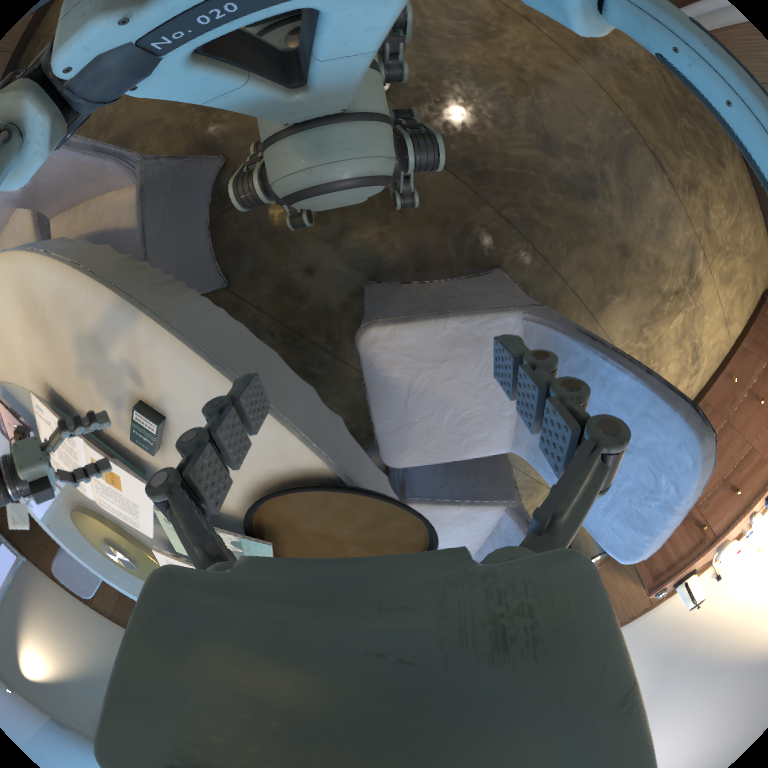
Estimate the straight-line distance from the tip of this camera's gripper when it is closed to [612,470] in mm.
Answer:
110

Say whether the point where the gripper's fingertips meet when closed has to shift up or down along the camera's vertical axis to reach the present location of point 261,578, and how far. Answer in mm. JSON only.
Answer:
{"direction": "down", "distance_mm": 38}

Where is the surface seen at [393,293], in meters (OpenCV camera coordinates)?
(0.028, -0.267, 0.891)

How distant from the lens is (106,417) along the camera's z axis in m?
0.31

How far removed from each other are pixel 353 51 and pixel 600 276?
1232 mm

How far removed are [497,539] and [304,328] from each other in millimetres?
1084

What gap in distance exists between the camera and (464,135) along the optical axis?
0.78m

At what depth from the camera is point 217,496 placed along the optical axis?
0.10m

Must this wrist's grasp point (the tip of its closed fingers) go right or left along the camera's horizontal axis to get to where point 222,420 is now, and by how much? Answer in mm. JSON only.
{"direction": "left", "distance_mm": 61}

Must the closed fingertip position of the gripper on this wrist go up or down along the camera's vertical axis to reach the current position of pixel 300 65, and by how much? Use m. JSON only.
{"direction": "up", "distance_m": 0.425}

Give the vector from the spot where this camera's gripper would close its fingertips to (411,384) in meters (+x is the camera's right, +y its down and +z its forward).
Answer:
(0.067, 0.006, 0.560)

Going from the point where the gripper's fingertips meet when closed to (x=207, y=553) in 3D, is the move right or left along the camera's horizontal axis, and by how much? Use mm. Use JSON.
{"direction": "left", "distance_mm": 42}

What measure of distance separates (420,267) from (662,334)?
1.30 meters

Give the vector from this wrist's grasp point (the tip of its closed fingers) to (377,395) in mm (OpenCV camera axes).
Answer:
(-11, 32, 580)

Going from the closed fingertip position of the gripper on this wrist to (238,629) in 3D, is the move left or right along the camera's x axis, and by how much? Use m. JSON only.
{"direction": "left", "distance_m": 0.017}

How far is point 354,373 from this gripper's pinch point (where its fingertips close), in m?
1.09

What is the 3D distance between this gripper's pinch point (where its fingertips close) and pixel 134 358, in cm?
42.2

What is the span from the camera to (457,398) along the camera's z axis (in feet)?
2.39

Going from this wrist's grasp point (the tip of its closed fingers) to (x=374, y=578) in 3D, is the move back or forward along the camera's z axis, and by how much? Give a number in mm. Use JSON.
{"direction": "back", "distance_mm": 108}

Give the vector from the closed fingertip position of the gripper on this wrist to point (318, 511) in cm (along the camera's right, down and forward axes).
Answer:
(-11.0, 22.8, 35.5)
